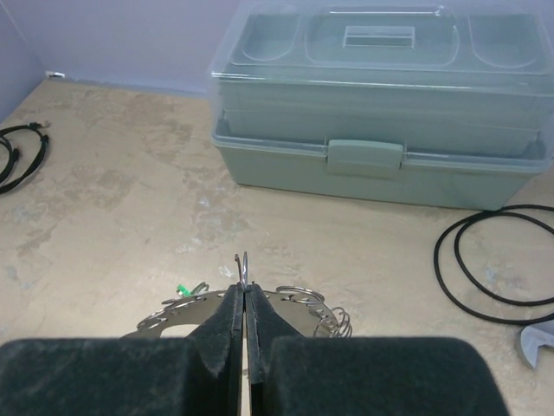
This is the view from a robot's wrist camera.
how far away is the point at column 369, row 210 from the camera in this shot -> 57.2 centimetres
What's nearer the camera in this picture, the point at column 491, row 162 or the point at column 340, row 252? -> The point at column 491, row 162
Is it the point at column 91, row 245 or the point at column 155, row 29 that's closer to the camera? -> The point at column 91, row 245
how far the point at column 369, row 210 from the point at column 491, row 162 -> 17.0 centimetres
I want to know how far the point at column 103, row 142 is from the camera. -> 70.8 centimetres
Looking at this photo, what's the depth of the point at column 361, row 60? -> 44.3 centimetres
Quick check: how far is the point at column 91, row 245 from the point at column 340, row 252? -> 38.2 centimetres
